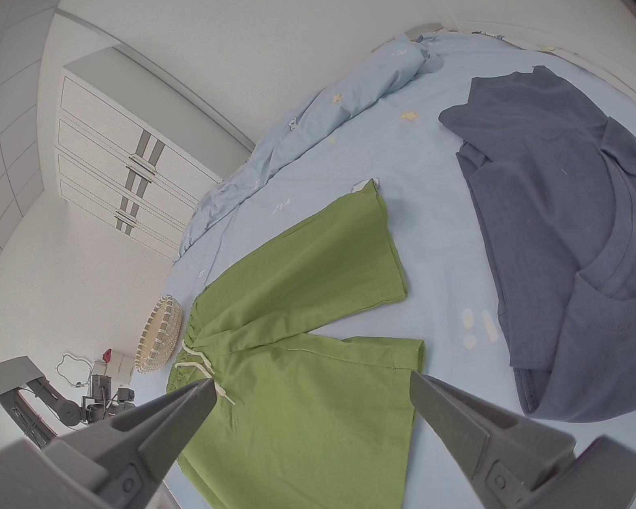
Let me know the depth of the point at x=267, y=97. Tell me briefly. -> About 131.8 centimeters from the camera.
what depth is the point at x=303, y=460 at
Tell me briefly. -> Roughly 14.5 centimeters.
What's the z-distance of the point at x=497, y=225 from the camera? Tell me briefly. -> Looks like 15.6 centimeters.
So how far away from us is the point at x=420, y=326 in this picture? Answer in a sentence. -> It's about 16.8 centimeters away.
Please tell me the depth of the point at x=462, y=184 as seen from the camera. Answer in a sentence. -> Its depth is about 21.4 centimeters.
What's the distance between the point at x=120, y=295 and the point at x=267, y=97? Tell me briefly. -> Around 264.9 centimeters.
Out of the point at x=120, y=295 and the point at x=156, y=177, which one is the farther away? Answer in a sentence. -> The point at x=120, y=295, it's more distant.
